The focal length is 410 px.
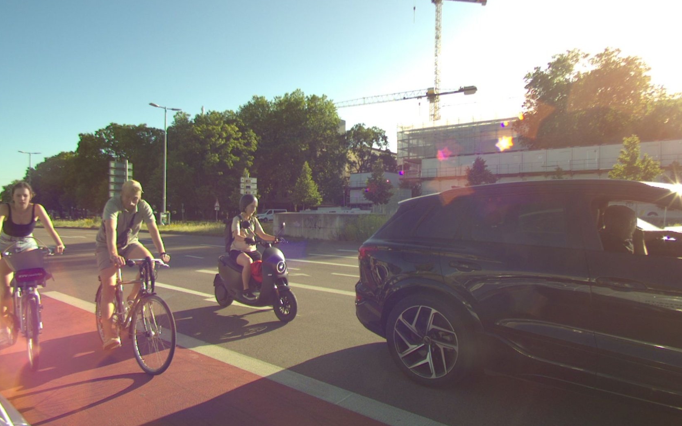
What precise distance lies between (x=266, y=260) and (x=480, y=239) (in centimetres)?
343

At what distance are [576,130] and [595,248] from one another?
199 ft

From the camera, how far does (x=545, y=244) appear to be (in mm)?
2928

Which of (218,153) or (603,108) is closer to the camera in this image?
(603,108)

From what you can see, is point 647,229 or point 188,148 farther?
point 188,148

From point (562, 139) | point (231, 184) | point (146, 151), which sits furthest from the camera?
point (146, 151)

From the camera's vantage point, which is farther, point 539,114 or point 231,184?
point 231,184

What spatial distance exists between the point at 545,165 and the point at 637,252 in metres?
48.0

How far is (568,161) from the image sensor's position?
4470 centimetres

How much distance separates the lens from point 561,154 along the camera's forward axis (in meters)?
45.1

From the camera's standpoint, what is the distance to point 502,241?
126 inches

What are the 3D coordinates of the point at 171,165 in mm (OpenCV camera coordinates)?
(-25805, -6944, 60645)

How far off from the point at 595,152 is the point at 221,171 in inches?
2074

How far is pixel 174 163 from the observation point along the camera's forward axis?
202 feet

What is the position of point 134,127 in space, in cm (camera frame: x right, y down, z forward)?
(-3819, -1536, 7322)

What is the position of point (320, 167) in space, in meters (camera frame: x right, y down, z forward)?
(-4.17, -8.55, 79.46)

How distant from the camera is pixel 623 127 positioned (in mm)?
49232

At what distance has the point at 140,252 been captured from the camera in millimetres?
4243

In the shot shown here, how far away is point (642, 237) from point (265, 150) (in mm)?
68887

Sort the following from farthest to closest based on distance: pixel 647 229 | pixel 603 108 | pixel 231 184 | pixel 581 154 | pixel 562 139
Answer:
1. pixel 231 184
2. pixel 562 139
3. pixel 603 108
4. pixel 581 154
5. pixel 647 229

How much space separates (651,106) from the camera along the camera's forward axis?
46495mm

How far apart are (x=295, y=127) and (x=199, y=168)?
873 inches

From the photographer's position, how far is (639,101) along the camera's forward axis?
4865 cm
